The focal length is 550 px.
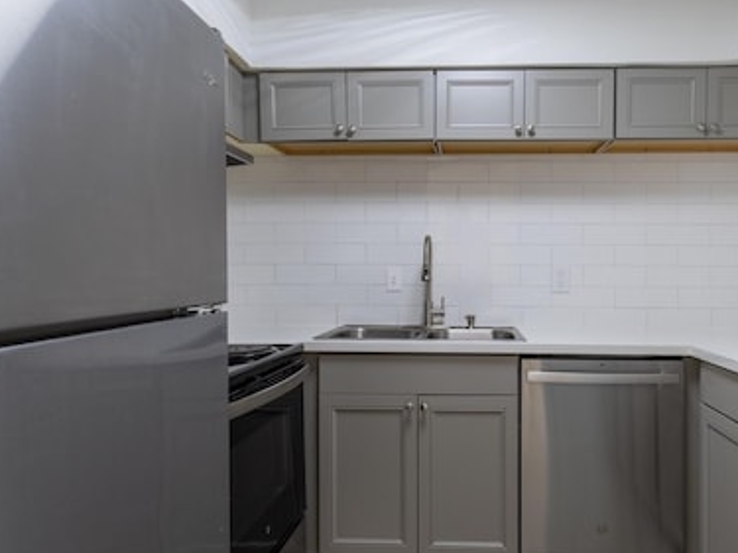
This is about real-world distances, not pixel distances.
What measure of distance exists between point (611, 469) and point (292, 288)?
1694 mm

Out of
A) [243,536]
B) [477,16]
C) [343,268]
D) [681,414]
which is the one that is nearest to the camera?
[243,536]

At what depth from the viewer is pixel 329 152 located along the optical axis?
2755 millimetres

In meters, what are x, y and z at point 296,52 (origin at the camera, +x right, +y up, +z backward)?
(-0.30, 0.98, -2.48)

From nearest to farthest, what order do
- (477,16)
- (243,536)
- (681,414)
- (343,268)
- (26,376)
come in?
(26,376) → (243,536) → (681,414) → (477,16) → (343,268)

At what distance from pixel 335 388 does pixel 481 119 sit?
4.22 feet

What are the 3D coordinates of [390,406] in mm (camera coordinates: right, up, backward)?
(101, -509, -2168)

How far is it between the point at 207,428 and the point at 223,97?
0.58m

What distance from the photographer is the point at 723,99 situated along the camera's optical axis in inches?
84.2

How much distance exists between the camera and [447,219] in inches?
105

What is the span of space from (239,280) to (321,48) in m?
1.19

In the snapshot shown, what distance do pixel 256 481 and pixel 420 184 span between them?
5.18 ft

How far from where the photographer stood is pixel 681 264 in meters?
2.46

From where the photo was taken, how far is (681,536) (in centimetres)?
192

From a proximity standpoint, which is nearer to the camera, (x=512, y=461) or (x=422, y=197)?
(x=512, y=461)

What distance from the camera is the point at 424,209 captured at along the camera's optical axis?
106 inches

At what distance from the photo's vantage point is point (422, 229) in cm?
270

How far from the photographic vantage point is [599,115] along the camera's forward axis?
224 cm

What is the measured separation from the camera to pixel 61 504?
2.11 ft

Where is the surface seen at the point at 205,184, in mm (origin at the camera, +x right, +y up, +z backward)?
(-264, 156, -981)

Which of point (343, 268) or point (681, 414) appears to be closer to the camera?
point (681, 414)

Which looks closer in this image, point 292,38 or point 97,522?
point 97,522

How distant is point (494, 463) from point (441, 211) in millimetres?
1214
